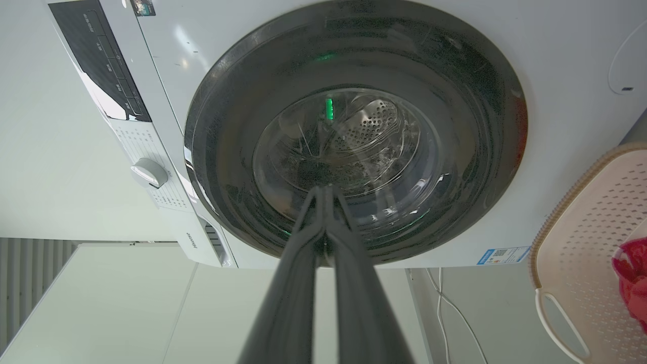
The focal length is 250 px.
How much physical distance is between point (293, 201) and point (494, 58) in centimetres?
37.6

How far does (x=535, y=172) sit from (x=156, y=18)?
2.003 ft

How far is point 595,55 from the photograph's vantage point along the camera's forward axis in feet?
1.019

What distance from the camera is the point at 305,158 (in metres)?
0.445

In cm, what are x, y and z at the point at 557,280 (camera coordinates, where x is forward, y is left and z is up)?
(43.8, -43.2, -18.6)

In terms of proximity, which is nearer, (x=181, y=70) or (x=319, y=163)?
(x=181, y=70)

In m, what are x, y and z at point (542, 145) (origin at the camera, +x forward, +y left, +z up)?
(0.396, -0.360, 0.054)

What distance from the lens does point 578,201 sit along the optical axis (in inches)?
14.50

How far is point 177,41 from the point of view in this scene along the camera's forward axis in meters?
0.294

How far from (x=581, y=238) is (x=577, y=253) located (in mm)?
36

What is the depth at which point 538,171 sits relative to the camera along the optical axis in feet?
1.410

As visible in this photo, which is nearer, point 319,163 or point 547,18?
point 547,18

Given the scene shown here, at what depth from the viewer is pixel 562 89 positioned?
13.31 inches

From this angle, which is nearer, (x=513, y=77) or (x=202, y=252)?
(x=513, y=77)

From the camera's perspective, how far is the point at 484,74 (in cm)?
28.1

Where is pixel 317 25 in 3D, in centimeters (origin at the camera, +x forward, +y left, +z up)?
(24.7, 0.4, 15.4)

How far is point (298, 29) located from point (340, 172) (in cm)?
26.9

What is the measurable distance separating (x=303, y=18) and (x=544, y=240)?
0.522m

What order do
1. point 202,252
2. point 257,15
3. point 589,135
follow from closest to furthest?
point 257,15
point 589,135
point 202,252

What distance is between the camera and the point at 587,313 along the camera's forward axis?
398 mm

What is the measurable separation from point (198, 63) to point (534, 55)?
42.8cm

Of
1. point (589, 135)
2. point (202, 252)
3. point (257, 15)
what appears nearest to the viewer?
point (257, 15)

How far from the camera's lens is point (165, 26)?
28.2 cm
